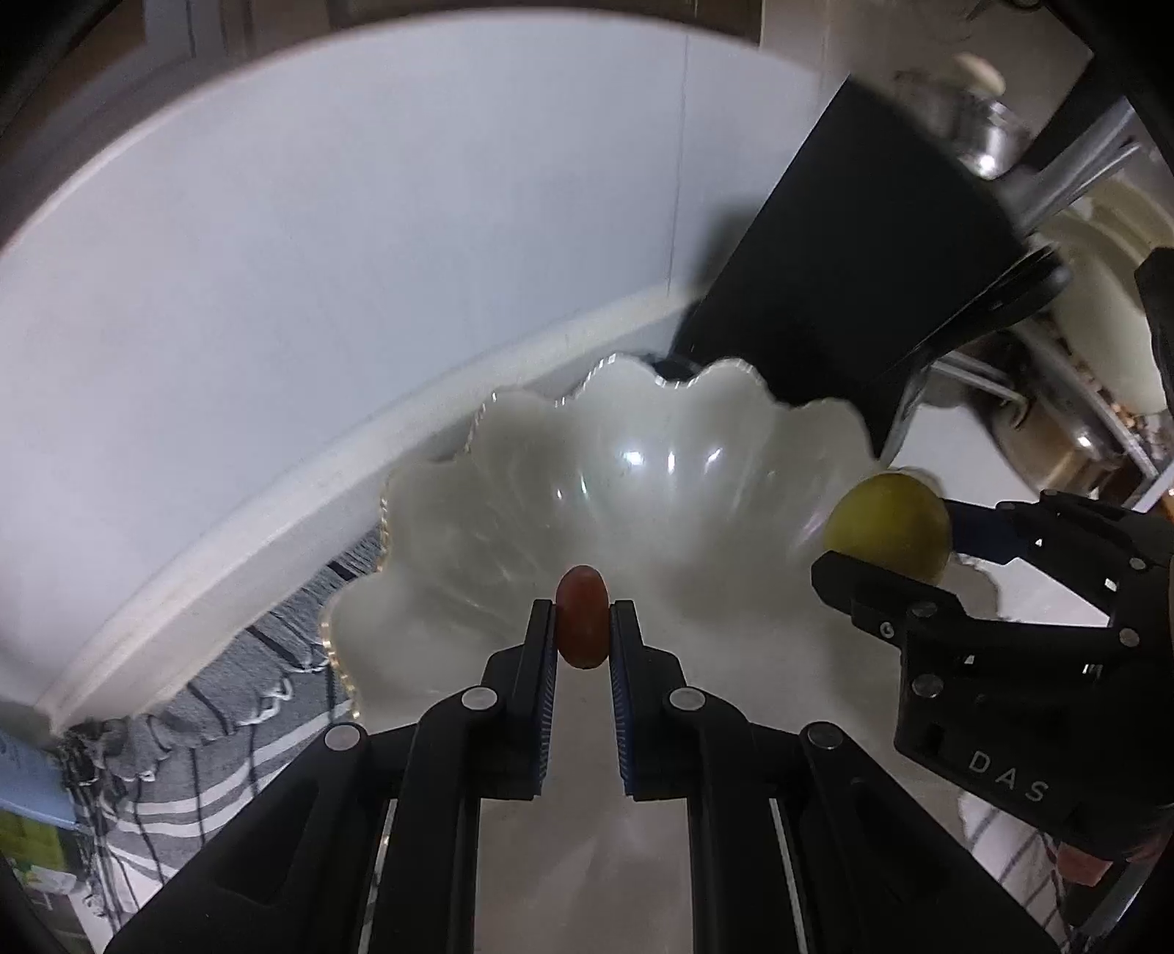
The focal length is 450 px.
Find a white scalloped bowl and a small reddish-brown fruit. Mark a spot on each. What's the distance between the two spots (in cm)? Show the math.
White scalloped bowl: at (624, 485), depth: about 23.0 cm
Small reddish-brown fruit: at (582, 617), depth: about 11.1 cm
Offset across the image: about 4.3 cm
Depth offset = 23.0 - 11.1 = 11.9 cm
Distance = sqrt(offset across the image^2 + depth offset^2) = sqrt(4.3^2 + 11.9^2) = 12.7 cm
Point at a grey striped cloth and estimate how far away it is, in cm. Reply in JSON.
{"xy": [243, 690], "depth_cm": 18.3}
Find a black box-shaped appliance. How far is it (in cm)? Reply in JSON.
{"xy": [844, 272], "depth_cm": 17.0}
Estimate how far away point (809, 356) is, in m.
0.216
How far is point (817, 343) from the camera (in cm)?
20.7
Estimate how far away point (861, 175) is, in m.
0.130
